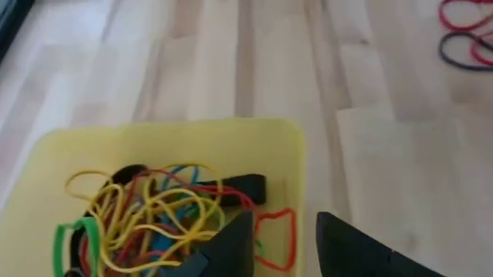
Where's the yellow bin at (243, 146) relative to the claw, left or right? Left.
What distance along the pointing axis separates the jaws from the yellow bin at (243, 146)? Around 14.2 centimetres.
